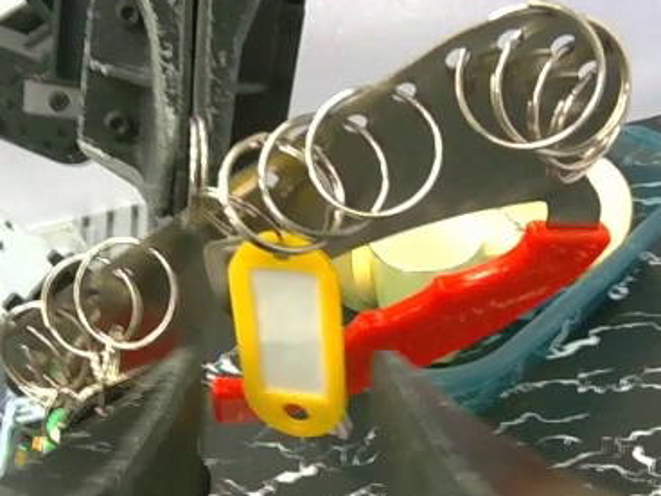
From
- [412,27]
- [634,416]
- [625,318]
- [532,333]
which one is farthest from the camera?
[412,27]

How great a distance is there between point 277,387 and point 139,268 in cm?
3.6

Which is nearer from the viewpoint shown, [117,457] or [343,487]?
[117,457]

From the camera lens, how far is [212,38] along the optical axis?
0.153 m

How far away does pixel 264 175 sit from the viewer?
0.130 m

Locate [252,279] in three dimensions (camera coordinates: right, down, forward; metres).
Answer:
(-0.015, 0.006, 0.132)

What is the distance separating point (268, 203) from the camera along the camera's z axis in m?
0.129

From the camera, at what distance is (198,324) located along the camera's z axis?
138 mm

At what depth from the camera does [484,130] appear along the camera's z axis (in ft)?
0.458

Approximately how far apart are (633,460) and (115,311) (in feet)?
1.459

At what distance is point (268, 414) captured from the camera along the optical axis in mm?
143

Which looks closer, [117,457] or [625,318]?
[117,457]

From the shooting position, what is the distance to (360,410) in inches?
21.61

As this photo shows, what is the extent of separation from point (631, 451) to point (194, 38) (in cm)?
44.8

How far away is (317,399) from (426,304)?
4.1 centimetres

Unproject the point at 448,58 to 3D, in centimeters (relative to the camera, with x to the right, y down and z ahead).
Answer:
(2.2, -3.6, 13.6)

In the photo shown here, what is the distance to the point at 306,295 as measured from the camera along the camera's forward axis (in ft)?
0.434

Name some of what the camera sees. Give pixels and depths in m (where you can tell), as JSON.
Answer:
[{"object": "yellow tag", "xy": [284, 336], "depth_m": 0.136}, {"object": "keyring", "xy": [431, 148]}]
